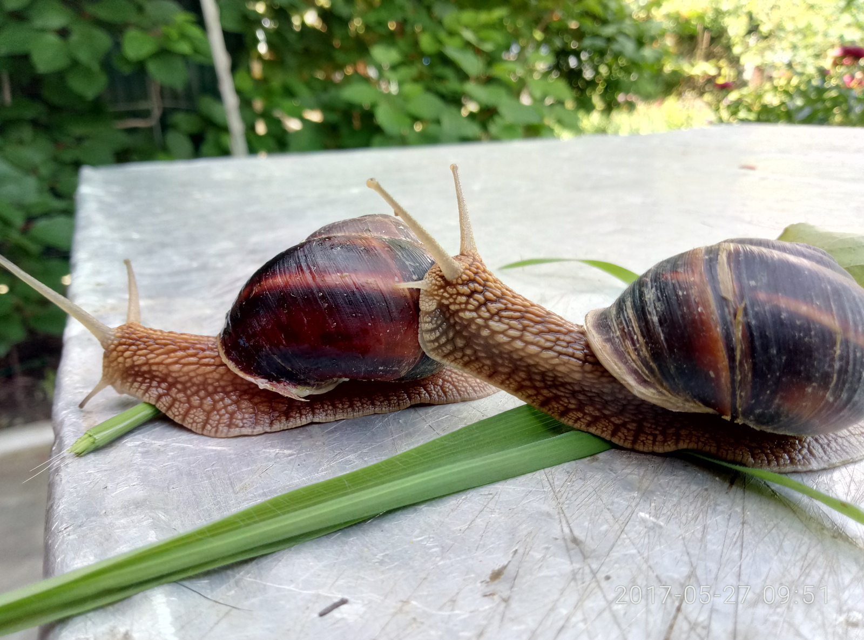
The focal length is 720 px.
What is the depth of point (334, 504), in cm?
9.4
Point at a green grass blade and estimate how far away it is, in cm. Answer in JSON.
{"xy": [596, 264], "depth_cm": 15.2}
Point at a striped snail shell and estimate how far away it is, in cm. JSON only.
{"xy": [332, 311], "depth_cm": 10.7}
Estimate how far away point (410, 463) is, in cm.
10.1
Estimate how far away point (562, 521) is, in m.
0.097
